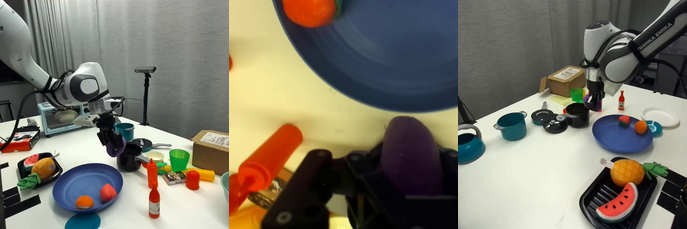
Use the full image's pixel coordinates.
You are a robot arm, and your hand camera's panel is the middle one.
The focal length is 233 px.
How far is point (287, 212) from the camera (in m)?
0.086
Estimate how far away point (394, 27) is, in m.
0.228
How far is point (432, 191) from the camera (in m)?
0.103
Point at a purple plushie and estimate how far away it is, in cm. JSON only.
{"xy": [410, 149], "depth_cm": 12.8}
